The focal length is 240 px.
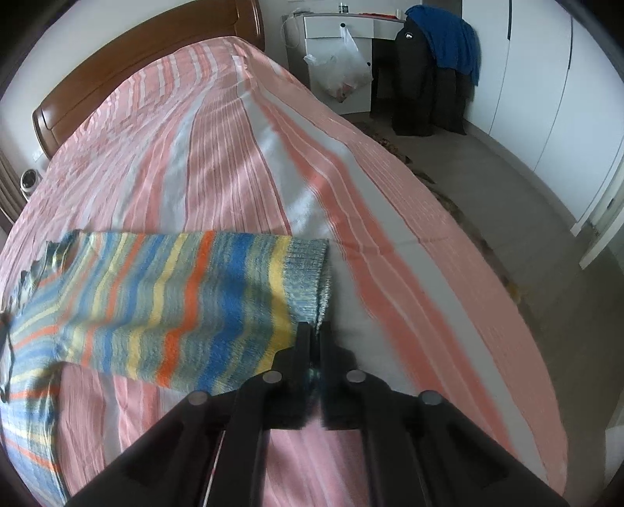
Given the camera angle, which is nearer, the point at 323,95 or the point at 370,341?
the point at 370,341

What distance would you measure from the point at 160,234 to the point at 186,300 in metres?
0.082

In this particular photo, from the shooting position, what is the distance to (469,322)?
0.124 metres

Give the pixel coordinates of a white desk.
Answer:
(335,35)

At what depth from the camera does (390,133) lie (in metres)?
1.262

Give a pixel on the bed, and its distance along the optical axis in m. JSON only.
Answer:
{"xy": [233, 136], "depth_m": 0.252}

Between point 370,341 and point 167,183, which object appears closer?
point 370,341

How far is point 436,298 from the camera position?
0.135m

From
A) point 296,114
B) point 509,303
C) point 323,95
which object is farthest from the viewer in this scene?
point 323,95

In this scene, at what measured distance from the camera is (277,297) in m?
0.131

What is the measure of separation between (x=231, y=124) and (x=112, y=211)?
194 mm

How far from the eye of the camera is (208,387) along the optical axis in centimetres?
10.6

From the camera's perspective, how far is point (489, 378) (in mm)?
102

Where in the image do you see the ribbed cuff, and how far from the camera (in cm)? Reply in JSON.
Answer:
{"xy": [307, 268], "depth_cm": 13.6}

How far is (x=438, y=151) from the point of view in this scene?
3.770ft

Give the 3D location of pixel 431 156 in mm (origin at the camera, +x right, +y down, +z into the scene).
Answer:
(649, -622, 1122)

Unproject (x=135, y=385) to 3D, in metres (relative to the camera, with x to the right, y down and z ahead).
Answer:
(-0.118, 0.077, 0.110)

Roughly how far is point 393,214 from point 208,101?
46.9cm

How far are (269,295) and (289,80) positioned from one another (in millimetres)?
842

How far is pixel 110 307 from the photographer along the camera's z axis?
0.136 meters
